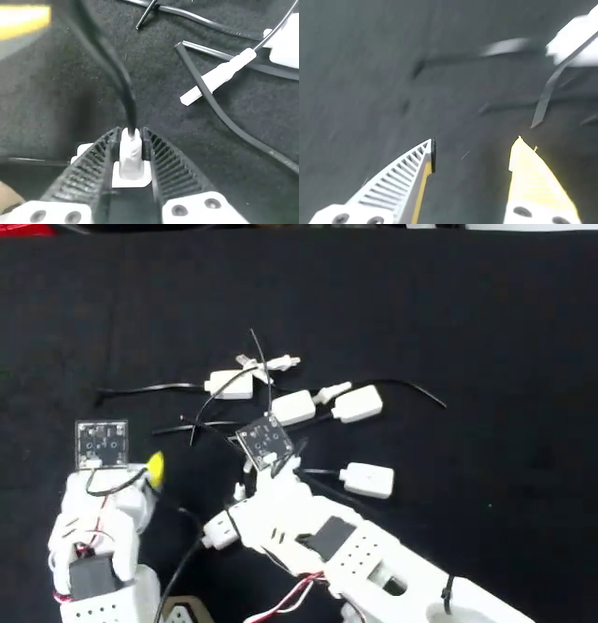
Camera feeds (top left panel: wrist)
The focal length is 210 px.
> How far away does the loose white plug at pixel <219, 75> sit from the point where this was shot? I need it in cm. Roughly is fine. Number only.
13
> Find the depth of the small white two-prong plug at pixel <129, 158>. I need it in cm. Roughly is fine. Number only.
12
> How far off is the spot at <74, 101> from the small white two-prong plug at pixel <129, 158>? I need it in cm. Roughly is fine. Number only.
8
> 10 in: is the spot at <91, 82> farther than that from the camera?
no
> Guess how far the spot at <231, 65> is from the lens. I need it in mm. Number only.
132
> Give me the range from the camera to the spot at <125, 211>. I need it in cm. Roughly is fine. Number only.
15
